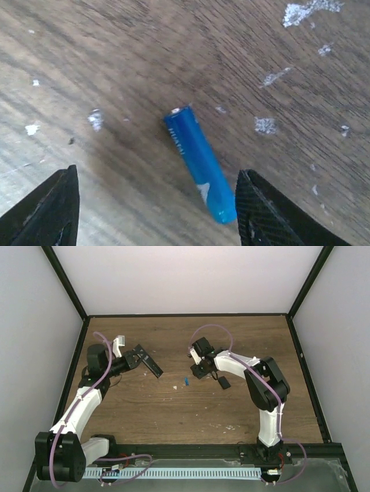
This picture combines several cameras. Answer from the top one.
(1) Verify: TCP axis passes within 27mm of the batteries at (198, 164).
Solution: Yep.
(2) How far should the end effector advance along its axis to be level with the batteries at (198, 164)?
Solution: About 1.1cm, forward only.
